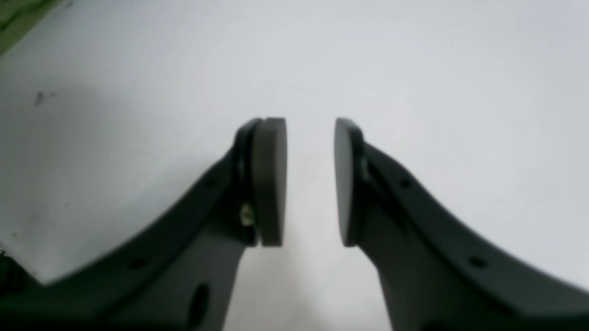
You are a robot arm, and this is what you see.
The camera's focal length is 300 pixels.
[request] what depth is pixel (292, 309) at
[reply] About 144 millimetres.
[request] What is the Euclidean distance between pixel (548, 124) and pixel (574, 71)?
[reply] Looks like 39 millimetres.
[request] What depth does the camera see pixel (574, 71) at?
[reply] Looks like 158 millimetres.
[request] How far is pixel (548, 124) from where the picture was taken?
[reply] Maybe 150 millimetres.
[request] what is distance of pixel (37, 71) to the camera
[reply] Somewhere near 254 millimetres.
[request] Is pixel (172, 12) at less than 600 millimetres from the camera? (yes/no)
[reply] yes
